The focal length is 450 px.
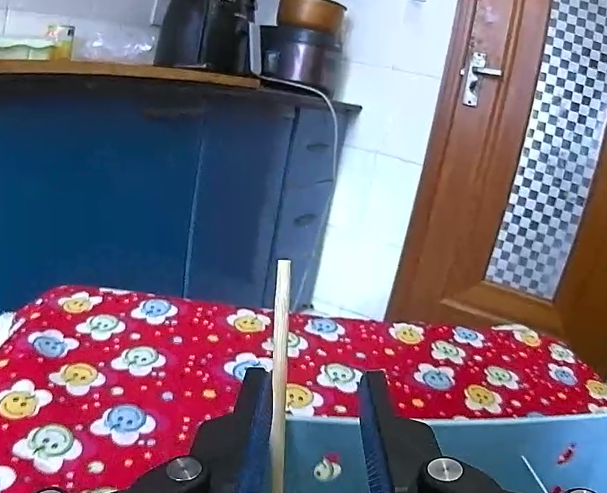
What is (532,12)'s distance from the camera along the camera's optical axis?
1.179 m

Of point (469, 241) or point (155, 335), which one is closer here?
point (155, 335)

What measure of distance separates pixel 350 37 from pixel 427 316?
102.1 cm

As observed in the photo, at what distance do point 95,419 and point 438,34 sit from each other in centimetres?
147.2

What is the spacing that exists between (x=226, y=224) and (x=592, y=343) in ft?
4.142

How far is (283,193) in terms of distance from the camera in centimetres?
127.1

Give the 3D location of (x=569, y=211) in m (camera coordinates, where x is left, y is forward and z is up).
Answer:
(-0.852, 1.284, 0.120)

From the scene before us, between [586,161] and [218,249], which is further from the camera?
[586,161]

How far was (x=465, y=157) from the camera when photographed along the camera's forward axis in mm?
1389

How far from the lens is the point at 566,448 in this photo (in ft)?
0.577

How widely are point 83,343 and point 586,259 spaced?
57.25 inches

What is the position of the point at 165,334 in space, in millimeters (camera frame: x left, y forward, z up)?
(117, 369, -74)

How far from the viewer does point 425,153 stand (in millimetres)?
1457

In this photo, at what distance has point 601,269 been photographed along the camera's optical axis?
126.1 cm

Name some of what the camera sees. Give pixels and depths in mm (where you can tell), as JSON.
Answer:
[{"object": "wooden door", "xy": [566, 129], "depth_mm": 1231}, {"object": "wooden chopstick", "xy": [280, 387]}]

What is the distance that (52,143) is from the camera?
22.11 inches

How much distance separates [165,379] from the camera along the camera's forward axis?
12.34 inches
